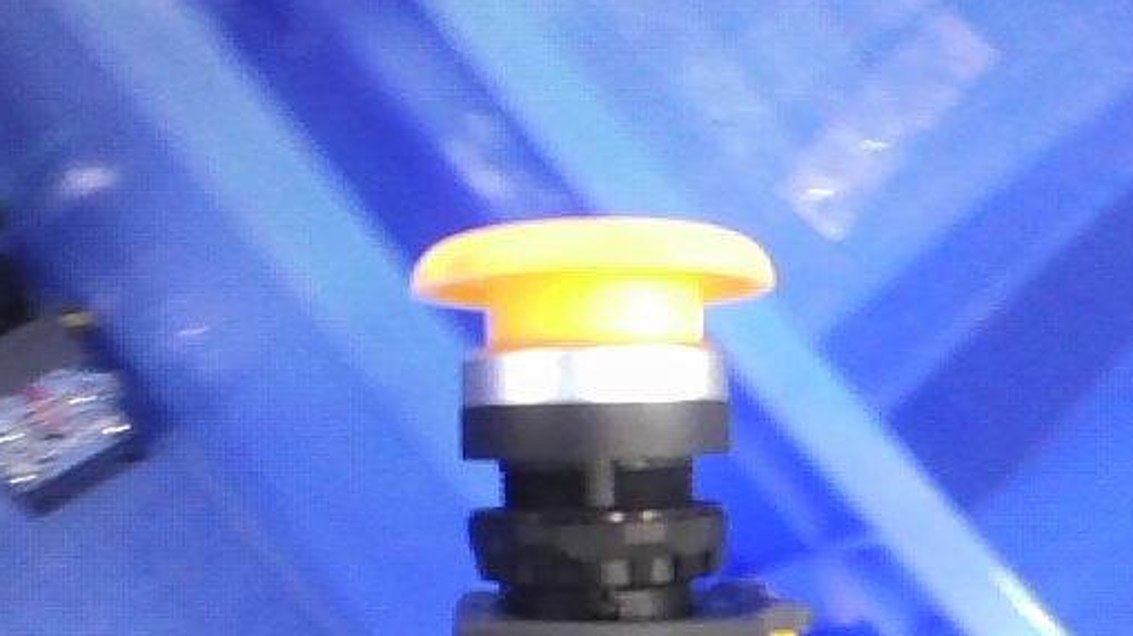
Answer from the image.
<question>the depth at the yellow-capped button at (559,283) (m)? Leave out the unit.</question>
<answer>0.104</answer>
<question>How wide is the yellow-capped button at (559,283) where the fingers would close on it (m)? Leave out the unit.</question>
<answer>0.011</answer>
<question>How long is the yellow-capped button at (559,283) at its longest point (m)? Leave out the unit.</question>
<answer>0.036</answer>
